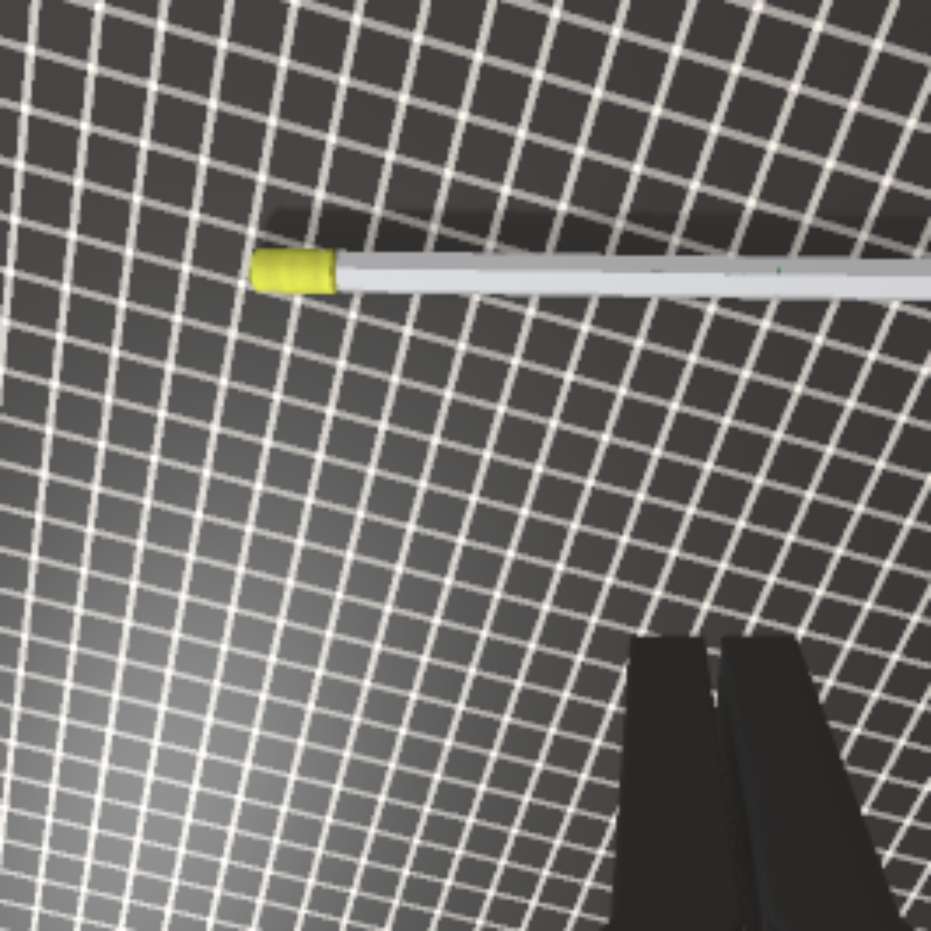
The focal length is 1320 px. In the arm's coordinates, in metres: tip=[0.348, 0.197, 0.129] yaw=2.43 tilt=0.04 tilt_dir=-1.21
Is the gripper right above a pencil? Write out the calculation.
Pencil: at (677, 278)
Spot straight below the gripper: (657, 178)
Error right in the image ≈ 0.004 m
Error up in the image ≈ -0.015 m
Image right, in the arm's axes = (cos(yaw), sin(yaw)) = (cos(2.43), sin(2.43)) = (-0.757, 0.653)
Image up, in the arm's axes = (-sin(yaw), cos(yaw)) = (-0.653, -0.757)
Move = error right × image right + error up × image up = 0.004 × (-0.757, 0.653) + (-0.015) × (-0.653, -0.757) = (0.007, 0.014) m
Target = tip + move = (0.348, 0.197) + (0.007, 0.014) = (0.355, 0.211) m
Distance to move = √(0.007² + 0.014²) = 0.016 m
Lined up (within 0.02 m)? 0.016 < 0.02, so yes
